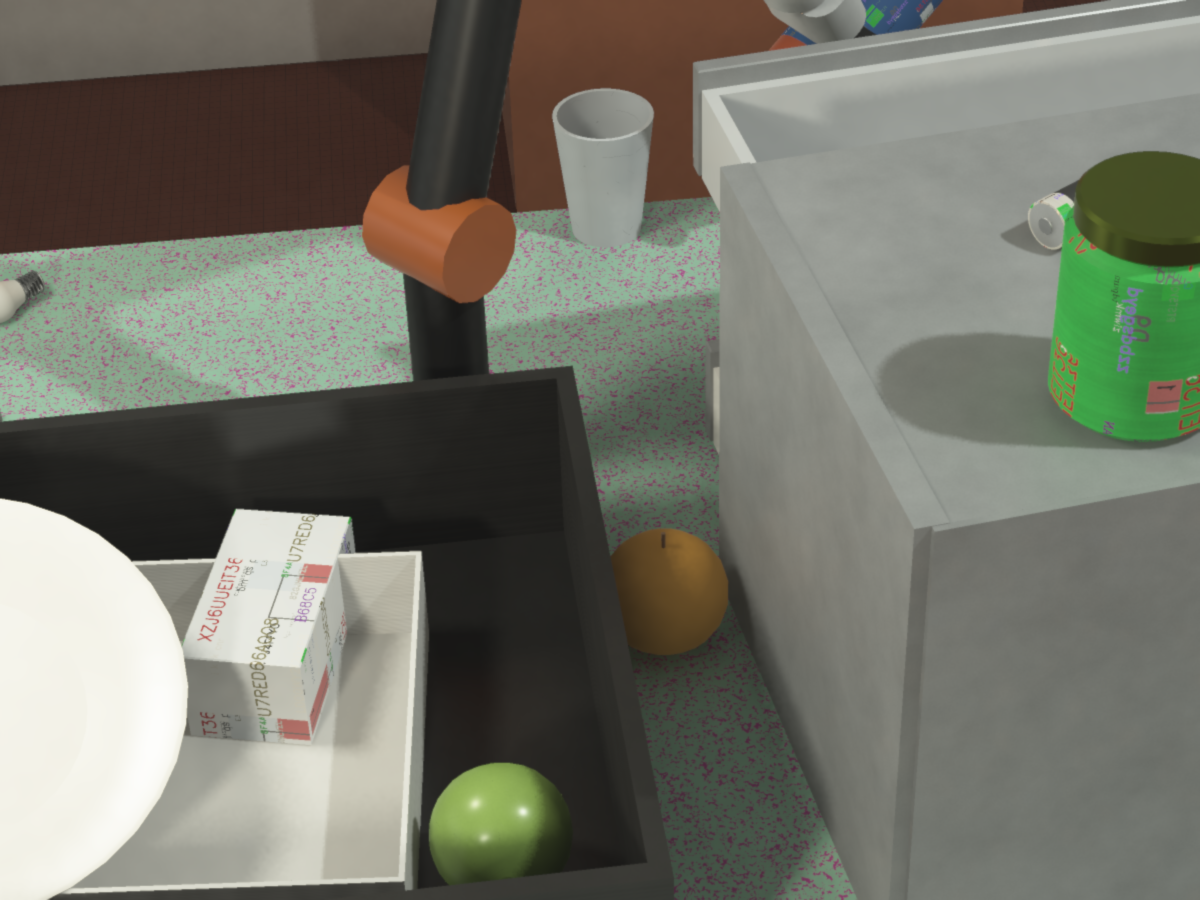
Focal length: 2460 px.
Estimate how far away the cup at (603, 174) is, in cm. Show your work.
Actual size ≈ 11.1 cm
Edge pixels: (603, 89), (603, 246)
Size in the image = 246 − 89 = 157 px
Distance from the camera = focal length × actual size / size in the image = 2460 × 11.1 / 157 = 173.9 cm
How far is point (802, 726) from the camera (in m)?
1.332
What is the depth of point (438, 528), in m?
1.496
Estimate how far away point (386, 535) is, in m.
1.494
